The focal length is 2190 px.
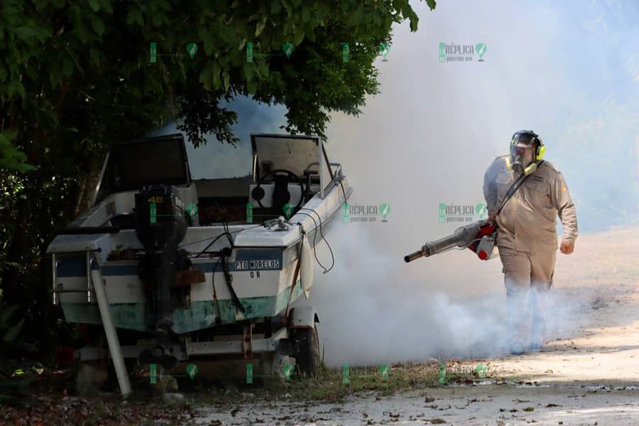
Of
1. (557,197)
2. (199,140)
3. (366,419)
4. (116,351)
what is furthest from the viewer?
(199,140)

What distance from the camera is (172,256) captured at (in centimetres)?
1952

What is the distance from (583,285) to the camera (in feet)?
136

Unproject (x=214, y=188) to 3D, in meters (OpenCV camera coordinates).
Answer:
(-1.35, -0.32, 28.20)

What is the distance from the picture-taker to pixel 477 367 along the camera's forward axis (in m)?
22.2

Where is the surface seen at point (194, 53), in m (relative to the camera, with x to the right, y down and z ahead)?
(-1.13, -1.44, 19.83)

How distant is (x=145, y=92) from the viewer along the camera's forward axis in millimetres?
22234

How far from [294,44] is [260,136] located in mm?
6628

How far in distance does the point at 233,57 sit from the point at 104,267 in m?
2.24

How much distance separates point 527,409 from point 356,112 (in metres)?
20.0

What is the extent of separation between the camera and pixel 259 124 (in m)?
34.3

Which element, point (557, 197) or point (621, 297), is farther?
point (621, 297)

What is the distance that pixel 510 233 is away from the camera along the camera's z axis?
2570 centimetres

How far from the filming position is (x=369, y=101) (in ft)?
155

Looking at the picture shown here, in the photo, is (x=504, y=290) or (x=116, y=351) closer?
(x=116, y=351)

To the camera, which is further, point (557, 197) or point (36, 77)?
point (557, 197)

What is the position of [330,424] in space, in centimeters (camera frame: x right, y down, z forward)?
(8, 161, 1666)

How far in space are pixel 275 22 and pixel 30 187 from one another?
30.6ft

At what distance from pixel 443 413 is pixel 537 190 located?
864 cm

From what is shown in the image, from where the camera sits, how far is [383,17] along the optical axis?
1991 cm

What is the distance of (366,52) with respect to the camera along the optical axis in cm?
3491

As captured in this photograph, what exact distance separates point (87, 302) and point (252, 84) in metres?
2.49

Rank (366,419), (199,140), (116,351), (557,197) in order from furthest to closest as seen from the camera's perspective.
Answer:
(199,140)
(557,197)
(116,351)
(366,419)
